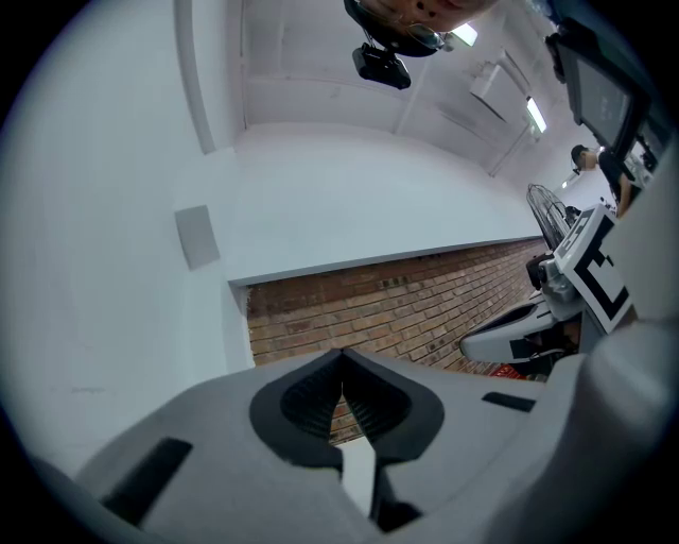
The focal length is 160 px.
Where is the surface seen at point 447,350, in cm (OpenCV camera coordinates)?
(62.4, 45.5, 77.3)

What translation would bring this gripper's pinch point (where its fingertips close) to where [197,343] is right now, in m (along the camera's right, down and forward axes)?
(-0.491, 0.192, 0.302)

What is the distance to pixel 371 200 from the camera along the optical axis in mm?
917

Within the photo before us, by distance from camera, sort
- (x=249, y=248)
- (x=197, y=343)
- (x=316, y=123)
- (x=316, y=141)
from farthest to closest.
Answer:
(x=316, y=123), (x=316, y=141), (x=249, y=248), (x=197, y=343)

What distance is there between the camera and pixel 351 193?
2.977ft

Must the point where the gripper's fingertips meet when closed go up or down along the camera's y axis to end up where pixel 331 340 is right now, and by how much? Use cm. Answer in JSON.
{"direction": "down", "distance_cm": 26.5}

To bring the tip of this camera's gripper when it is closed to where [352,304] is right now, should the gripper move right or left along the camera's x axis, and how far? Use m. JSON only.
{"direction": "right", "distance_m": 0.058}

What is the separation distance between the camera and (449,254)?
3.574ft

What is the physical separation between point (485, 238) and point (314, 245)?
1416 mm

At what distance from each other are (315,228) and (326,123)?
61.15 inches

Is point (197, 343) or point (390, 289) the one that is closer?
point (197, 343)

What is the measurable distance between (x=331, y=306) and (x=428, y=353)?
1.929 ft

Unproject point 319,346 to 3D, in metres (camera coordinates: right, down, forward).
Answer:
(-0.090, 0.341, 0.684)

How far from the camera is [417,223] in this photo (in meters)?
0.920

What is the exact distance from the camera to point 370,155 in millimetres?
1196

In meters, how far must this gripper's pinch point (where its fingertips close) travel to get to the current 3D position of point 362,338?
0.687

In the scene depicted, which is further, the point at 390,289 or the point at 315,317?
the point at 390,289

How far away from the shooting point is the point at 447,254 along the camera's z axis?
1.082 m

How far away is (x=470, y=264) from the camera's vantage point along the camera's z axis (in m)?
1.104

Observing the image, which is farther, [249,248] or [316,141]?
[316,141]

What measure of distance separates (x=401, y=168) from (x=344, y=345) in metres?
1.444

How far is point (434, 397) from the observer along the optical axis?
50 millimetres

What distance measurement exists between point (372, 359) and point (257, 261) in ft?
2.163

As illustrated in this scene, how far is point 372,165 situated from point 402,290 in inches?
38.95

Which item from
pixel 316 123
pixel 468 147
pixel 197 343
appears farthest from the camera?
pixel 468 147

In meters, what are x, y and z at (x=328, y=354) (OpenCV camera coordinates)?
(-0.007, 0.053, 0.096)

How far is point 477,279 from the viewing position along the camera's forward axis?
105.2cm
